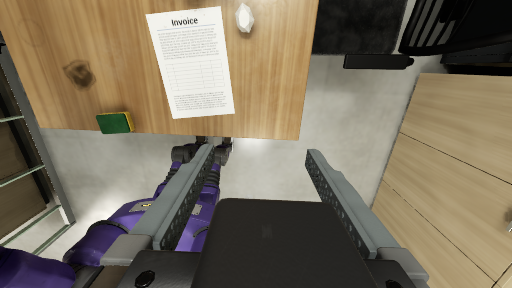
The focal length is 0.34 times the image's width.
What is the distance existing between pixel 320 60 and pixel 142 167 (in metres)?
1.56

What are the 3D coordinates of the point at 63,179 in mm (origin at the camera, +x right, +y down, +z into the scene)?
(-1619, 299, 1588)

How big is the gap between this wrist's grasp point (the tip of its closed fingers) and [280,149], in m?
1.31

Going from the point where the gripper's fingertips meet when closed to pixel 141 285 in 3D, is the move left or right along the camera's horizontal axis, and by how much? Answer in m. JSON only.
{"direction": "left", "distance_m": 0.033}

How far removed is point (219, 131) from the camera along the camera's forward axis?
652 mm

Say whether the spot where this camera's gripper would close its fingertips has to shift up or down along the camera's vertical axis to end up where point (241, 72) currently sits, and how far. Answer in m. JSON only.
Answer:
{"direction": "up", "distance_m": 0.229}

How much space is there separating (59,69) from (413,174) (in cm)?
179.0

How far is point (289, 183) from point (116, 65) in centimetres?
136.2

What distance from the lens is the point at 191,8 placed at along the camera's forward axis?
517mm

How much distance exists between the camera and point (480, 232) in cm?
84.9

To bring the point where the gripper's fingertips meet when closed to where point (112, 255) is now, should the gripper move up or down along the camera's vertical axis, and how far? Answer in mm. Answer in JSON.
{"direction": "down", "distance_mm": 28}

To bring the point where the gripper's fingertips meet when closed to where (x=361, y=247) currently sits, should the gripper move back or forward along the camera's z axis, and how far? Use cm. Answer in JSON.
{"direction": "back", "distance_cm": 8.9}

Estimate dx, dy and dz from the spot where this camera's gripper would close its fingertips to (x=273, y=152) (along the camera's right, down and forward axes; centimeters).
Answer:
(13.3, 5.7, 131.1)

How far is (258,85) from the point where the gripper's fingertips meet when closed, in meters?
0.47

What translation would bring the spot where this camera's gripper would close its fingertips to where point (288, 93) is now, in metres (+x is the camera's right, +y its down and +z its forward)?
(0.100, -0.171, 0.433)

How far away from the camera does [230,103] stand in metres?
0.61

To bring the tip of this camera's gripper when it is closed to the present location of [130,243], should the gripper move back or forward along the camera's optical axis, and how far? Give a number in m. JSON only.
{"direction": "back", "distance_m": 0.100}

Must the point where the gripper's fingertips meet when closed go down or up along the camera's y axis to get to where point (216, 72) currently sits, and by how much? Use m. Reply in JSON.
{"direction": "up", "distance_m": 0.229}

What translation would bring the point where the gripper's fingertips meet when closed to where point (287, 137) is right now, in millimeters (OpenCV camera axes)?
(106, -32, 490)

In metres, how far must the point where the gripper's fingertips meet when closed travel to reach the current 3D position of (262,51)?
0.48
